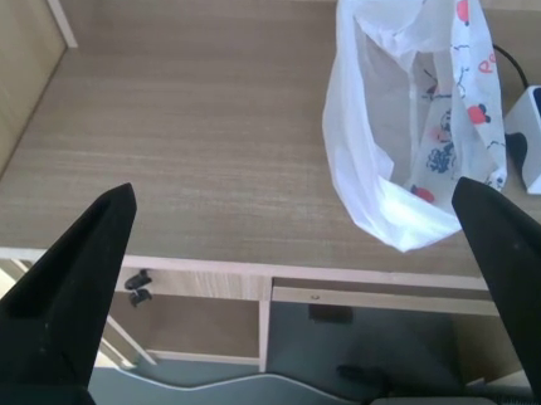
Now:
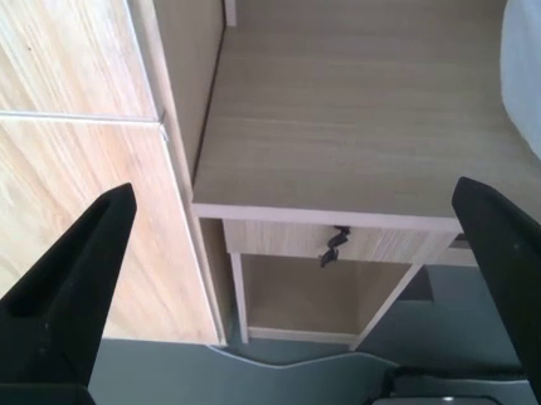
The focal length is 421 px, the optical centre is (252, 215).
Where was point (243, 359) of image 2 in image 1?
[152, 381]
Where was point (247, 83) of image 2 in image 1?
[69, 111]
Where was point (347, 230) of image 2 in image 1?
[146, 273]
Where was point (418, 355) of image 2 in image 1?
[331, 378]
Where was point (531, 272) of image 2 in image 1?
on the gripper
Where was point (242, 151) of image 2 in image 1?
[40, 187]
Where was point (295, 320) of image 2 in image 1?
[197, 342]
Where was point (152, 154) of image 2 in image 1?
out of view
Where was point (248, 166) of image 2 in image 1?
[41, 203]
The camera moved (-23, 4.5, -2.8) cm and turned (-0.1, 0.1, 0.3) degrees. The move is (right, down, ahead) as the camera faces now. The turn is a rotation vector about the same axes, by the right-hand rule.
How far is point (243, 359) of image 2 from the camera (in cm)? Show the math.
In image 1: (152, 381)
Lens distortion: small
With the camera's turn undone = (152, 381) rotated by (0.1, -0.1, -0.3) degrees = (152, 381)
Shift in x = 152 - 243 = -91 px
Pixels from centre = 152 - 252 = -100 px
Depth = (focal length × move right - pixels from centre × move ahead) / shift = (421 × (-23) - (-100) × (-2.8)) / (-91) = (-9683 - 280) / (-91) = -9963 / (-91) = 109.5 cm
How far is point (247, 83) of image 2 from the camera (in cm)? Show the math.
In image 1: (69, 111)
Lens distortion: small
With the camera's turn undone = (69, 111) rotated by (0.1, -0.1, -0.3) degrees = (68, 111)
Shift in x = 68 - 247 = -179 px
Pixels from centre = 68 - 252 = -184 px
Depth = (focal length × move right - pixels from centre × move ahead) / shift = (421 × (-23) - (-184) × (-2.8)) / (-179) = (-9683 - 515.2) / (-179) = -10198.2 / (-179) = 57.0 cm
